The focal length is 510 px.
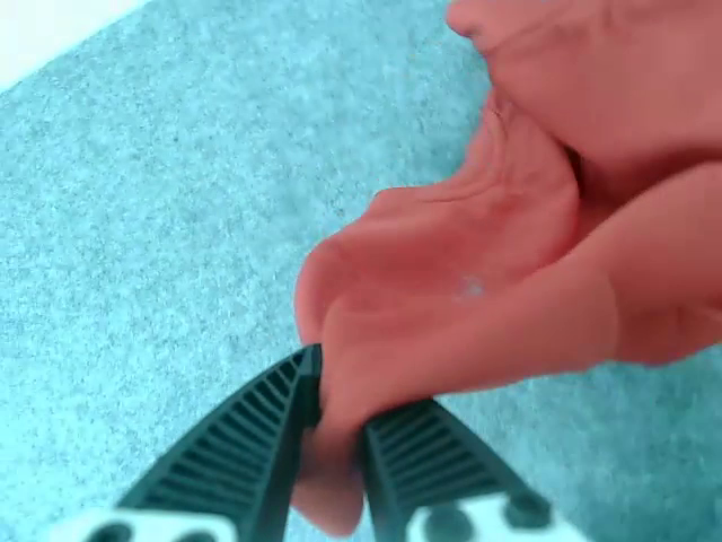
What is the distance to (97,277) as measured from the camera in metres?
0.387

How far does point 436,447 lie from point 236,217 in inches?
11.48

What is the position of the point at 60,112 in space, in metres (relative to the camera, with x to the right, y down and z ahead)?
(-0.247, -0.132, 0.422)

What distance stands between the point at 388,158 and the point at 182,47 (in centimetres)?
19.5

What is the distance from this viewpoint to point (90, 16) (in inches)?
16.69

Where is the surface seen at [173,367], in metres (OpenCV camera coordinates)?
(-0.130, 0.067, 0.356)

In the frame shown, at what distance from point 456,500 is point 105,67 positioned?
44.9 cm

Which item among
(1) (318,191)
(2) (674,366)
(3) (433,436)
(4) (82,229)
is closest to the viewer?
(3) (433,436)

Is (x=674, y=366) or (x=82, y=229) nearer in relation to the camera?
(x=674, y=366)

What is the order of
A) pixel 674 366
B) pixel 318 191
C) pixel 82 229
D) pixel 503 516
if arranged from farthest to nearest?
pixel 82 229
pixel 318 191
pixel 674 366
pixel 503 516

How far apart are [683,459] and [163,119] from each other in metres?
0.402

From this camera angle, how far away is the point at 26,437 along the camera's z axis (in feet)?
1.260

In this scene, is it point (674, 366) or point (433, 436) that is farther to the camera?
point (674, 366)

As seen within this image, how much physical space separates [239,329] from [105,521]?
10.87 inches

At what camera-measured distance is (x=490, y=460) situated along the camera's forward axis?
9.0cm

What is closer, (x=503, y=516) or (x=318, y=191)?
(x=503, y=516)

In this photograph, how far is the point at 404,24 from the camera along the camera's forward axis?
13.51 inches

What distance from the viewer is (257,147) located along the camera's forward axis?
362 mm

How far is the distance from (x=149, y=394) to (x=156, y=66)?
9.87 inches

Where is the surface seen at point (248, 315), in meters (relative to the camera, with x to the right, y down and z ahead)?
(-0.075, 0.029, 0.345)

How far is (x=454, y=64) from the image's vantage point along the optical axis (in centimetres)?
32.9

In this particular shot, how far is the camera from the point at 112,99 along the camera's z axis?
40.8cm

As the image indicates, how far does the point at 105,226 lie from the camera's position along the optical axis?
0.391 meters
